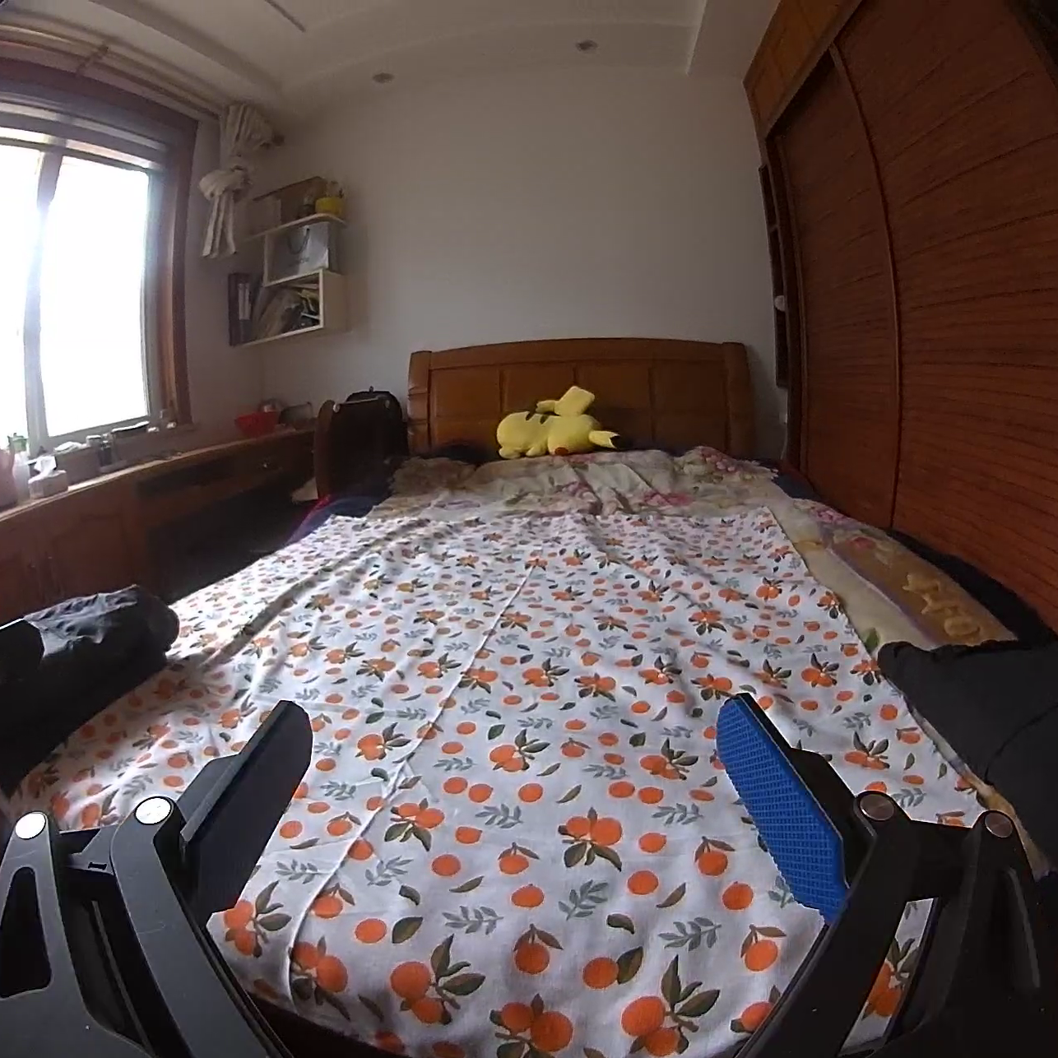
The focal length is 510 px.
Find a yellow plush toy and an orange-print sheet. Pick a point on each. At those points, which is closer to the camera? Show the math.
Yellow plush toy: pixel (559, 429), depth ≈ 190.7 cm
Orange-print sheet: pixel (513, 863), depth ≈ 31.8 cm
Compare the depths: 31.8 < 190.7
Closer to the camera: orange-print sheet
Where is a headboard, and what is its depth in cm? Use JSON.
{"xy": [664, 392], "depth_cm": 198.4}
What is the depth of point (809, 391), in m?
1.49
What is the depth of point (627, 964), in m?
0.23
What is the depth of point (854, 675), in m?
0.48
